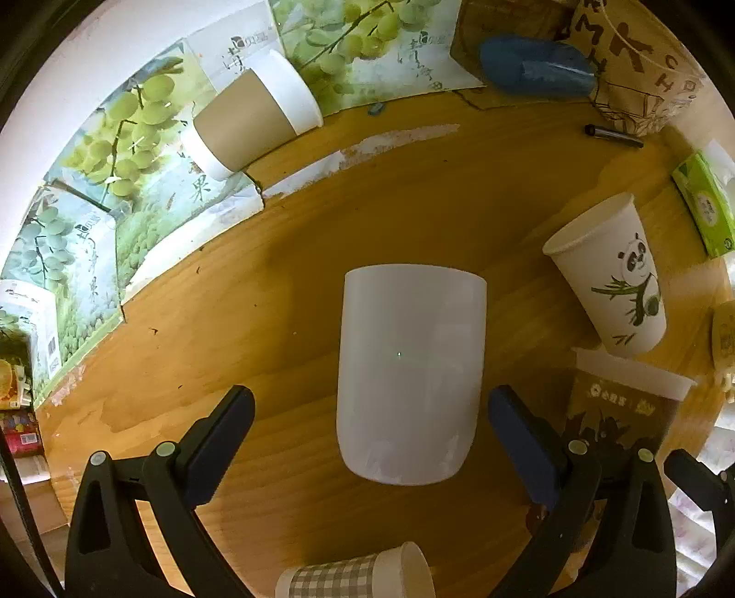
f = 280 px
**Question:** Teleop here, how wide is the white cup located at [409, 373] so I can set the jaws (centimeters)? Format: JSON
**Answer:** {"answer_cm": 6.2}

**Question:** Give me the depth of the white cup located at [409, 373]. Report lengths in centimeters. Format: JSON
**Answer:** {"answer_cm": 10.1}

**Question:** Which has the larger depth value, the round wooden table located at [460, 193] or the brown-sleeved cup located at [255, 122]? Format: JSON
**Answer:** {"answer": "round wooden table"}

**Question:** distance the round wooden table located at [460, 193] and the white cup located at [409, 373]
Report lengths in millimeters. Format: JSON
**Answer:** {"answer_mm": 127}

